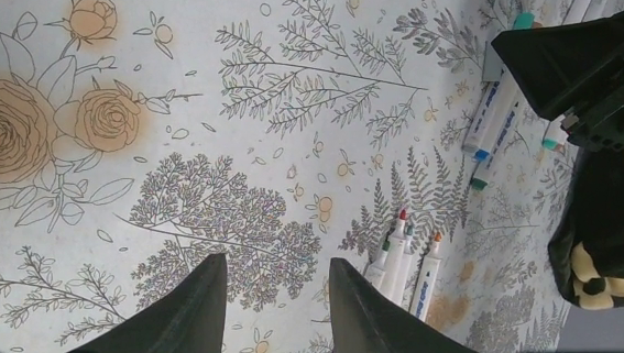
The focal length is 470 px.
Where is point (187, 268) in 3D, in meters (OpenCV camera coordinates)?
(-0.063, 0.047, 0.234)

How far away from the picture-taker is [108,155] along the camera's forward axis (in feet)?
0.644

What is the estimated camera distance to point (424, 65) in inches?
12.93

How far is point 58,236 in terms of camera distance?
18.9 centimetres

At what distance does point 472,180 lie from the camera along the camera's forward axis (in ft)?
1.330

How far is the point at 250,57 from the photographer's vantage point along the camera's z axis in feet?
0.767

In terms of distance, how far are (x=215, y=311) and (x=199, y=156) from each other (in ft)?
0.393

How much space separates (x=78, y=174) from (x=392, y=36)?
20.1 cm

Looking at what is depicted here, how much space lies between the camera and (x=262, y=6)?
0.233 m

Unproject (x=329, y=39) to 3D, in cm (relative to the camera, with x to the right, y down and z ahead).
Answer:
(0.9, -7.5, 26.6)

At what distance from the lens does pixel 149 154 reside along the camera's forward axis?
0.209 m

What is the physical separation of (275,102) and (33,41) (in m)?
0.115

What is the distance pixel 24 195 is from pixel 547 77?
0.305 m

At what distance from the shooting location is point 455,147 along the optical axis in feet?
1.240

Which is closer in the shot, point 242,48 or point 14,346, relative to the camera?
point 14,346

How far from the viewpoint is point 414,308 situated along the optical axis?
1.253ft

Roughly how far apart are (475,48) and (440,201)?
0.118 m

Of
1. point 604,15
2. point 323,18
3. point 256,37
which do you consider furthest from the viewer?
point 604,15

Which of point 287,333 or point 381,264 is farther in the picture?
point 381,264

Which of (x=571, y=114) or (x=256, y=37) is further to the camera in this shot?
(x=571, y=114)

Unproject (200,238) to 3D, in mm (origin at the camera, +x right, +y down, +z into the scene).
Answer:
(-57, 31, 236)

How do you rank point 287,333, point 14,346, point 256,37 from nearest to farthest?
point 14,346, point 256,37, point 287,333

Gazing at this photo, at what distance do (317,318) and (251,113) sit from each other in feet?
0.487
